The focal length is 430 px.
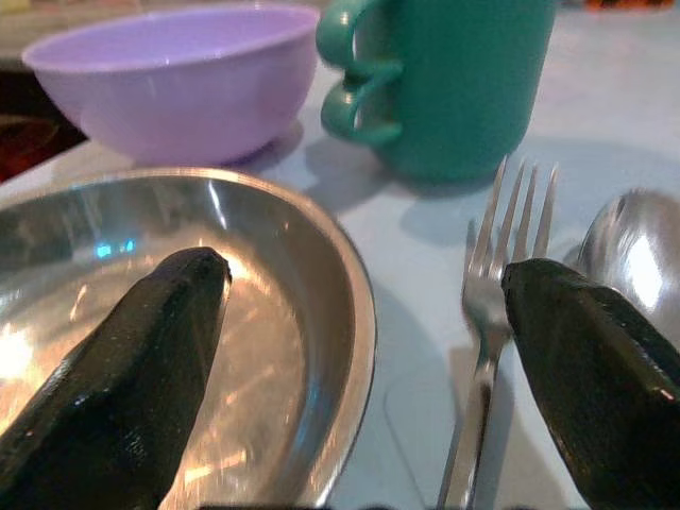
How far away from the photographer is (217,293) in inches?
3.70

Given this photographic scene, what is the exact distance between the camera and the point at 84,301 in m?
0.147

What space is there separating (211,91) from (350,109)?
0.060 meters

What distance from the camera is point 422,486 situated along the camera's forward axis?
9.4cm

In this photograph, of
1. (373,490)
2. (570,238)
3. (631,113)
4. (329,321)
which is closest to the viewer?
(373,490)

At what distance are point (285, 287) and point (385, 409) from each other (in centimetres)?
5.0

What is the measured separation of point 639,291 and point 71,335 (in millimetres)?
168

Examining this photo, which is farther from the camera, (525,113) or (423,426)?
(525,113)

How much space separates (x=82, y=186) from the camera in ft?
0.509

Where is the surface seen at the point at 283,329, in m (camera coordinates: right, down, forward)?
(-0.017, 0.025, 0.130)

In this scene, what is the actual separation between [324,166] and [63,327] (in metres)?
0.128

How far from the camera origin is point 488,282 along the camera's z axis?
13.5 centimetres

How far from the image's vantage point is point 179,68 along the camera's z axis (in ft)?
0.533

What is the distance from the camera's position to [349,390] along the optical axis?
8.3 cm

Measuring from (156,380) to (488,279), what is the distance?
0.103 metres

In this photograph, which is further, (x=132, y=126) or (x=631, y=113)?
(x=631, y=113)

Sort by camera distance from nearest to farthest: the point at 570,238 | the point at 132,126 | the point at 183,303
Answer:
1. the point at 183,303
2. the point at 570,238
3. the point at 132,126

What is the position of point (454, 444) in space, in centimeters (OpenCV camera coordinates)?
(2.7, 4.6, 10.0)

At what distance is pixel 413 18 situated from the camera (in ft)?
0.461

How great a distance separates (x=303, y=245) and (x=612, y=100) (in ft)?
0.732

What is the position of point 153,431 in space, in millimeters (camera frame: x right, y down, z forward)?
(-28, 28, 65)

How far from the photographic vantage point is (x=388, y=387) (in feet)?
0.372

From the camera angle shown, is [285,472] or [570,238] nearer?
[285,472]
